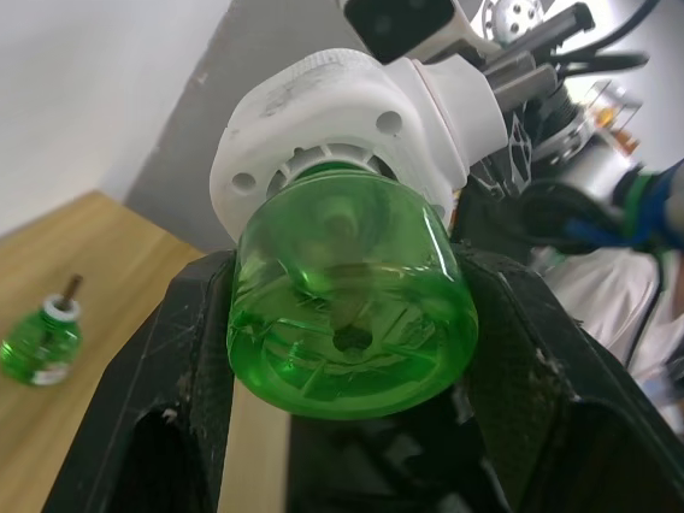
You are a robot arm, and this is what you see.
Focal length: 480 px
1. Teleop here, how wide is the green bottle at (x=354, y=325) so I can set the jaws in m? Just the number.
0.039
